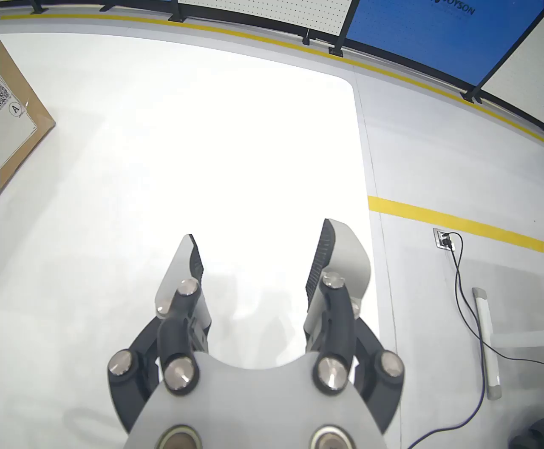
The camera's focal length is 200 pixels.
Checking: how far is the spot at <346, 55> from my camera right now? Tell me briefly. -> Approximately 183.5cm.
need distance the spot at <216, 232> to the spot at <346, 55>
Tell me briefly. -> Close to 244.2cm.
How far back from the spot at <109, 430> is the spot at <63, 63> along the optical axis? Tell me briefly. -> That's about 15.6cm.
